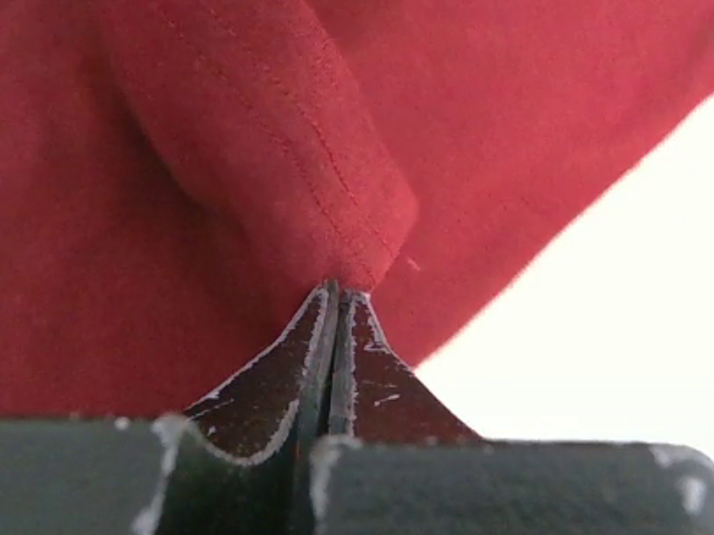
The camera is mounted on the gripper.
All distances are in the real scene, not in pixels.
Operator: How much distance lies between pixel (542, 333) and pixel (120, 240), point to point?
Robot: About 161 millimetres apart.
Operator: How far apart, point to point, are pixel (71, 6) and pixel (444, 11)?
Robot: Roughly 97 millimetres.
Operator: If I'm looking through this camera, how far away is pixel (71, 6)?
Robot: Its depth is about 141 millimetres.
